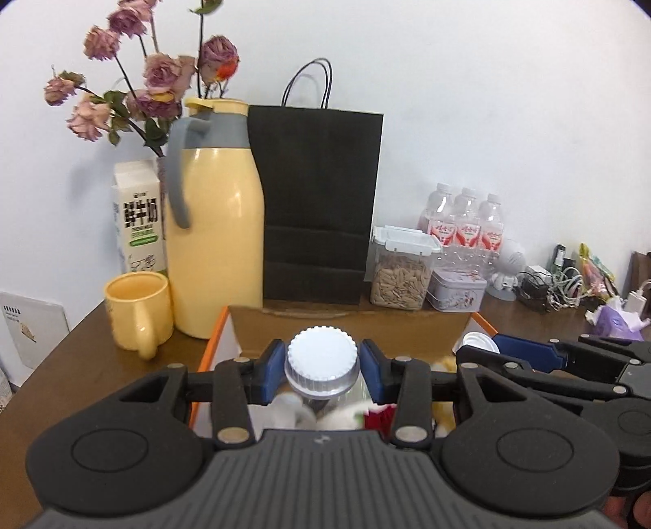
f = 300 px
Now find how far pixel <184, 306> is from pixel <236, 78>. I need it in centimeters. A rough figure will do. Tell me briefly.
The vector from pixel <236, 78> to pixel <184, 306> has a length of 44 cm.
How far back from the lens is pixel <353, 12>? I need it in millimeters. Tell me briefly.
Pixel <353, 12> appears at a camera distance of 445 mm.
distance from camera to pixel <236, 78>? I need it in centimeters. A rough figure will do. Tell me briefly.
The distance from the camera to pixel <236, 78> is 49 cm.
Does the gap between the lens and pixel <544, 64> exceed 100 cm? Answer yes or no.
no
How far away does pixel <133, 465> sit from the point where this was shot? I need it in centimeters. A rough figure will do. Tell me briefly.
The z-distance from the camera to pixel <133, 465> is 4 cm.
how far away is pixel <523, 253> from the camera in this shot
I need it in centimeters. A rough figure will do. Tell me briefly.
Pixel <523, 253> is at a depth of 58 cm.
